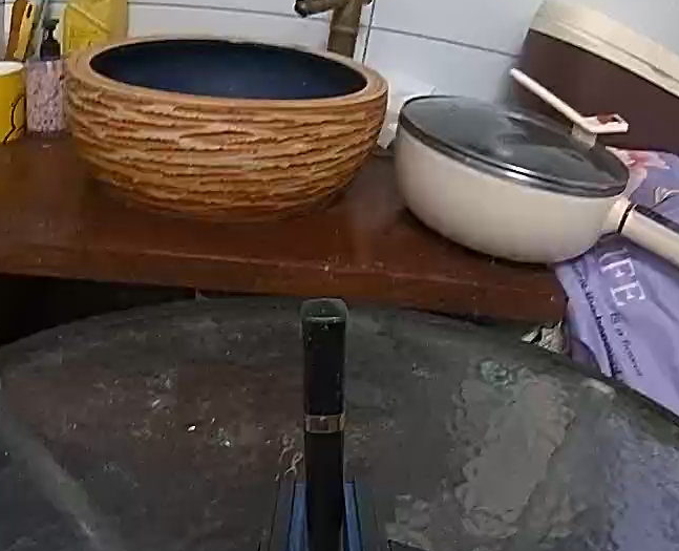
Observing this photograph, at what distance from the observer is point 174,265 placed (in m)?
0.624

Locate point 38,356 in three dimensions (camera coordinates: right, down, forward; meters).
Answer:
(-0.234, 0.060, 0.459)

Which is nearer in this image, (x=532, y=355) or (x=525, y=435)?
(x=525, y=435)

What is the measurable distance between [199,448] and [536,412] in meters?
0.272

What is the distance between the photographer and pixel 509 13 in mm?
981

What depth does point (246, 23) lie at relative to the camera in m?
0.956

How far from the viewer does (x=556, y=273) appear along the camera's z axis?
72.5 centimetres

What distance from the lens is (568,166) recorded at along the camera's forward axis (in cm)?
68.0

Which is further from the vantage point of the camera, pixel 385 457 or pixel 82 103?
pixel 82 103

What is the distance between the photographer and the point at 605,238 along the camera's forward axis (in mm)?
742

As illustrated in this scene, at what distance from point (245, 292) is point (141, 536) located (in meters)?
0.339

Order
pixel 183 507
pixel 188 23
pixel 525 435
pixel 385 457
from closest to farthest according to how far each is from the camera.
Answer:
pixel 183 507 → pixel 385 457 → pixel 525 435 → pixel 188 23

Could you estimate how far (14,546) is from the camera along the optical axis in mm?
314

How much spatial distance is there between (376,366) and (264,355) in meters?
0.091

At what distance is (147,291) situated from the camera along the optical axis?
2.202ft

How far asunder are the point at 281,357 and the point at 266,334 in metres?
0.032

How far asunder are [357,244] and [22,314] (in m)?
0.440

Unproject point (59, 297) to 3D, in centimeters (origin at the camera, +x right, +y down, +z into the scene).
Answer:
(-36.1, 2.4, 77.7)

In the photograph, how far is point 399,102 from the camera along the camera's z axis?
1008 mm

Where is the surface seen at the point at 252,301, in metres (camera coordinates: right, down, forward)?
(-0.078, 0.023, 0.577)

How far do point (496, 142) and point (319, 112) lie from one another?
0.686 ft

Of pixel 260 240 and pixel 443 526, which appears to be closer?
pixel 443 526

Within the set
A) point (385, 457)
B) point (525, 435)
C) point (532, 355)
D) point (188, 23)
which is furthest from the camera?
point (188, 23)
